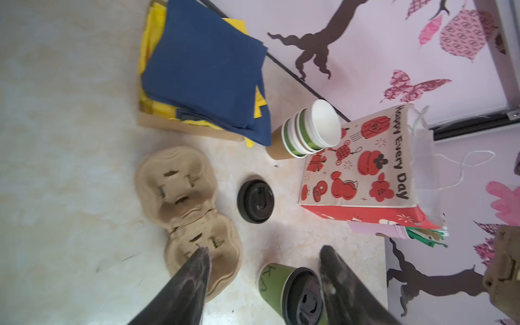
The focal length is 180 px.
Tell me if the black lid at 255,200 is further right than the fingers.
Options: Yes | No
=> No
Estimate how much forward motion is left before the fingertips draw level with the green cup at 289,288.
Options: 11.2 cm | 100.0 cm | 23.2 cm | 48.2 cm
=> 11.2 cm
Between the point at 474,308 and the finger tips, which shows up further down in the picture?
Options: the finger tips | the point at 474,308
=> the point at 474,308
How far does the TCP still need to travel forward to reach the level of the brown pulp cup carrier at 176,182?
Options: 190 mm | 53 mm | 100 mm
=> 190 mm
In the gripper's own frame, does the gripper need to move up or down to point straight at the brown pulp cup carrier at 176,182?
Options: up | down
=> down
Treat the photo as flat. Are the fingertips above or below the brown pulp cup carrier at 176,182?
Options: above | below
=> below
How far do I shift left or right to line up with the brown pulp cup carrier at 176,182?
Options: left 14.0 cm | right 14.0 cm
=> left 14.0 cm
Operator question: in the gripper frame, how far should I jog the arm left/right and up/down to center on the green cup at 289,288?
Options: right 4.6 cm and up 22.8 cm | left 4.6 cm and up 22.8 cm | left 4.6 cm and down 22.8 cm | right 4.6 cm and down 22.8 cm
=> right 4.6 cm and down 22.8 cm
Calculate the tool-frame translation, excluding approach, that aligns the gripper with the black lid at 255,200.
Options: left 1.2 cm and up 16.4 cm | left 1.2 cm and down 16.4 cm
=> left 1.2 cm and down 16.4 cm
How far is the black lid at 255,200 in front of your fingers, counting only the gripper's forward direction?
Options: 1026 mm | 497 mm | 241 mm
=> 241 mm
